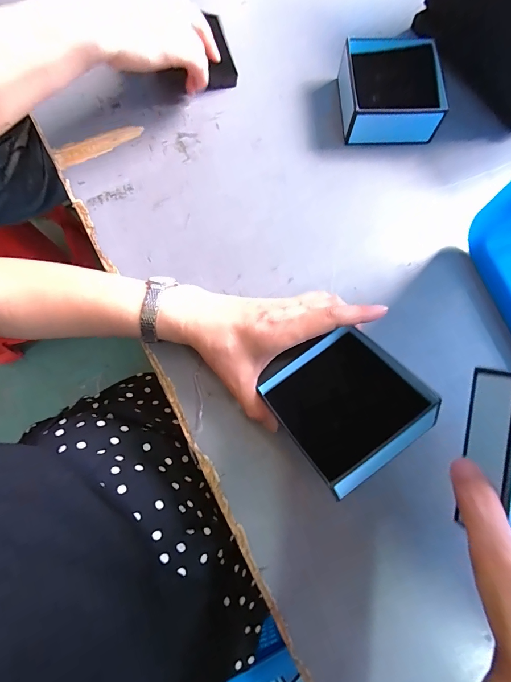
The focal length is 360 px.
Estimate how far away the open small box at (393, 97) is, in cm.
39.4
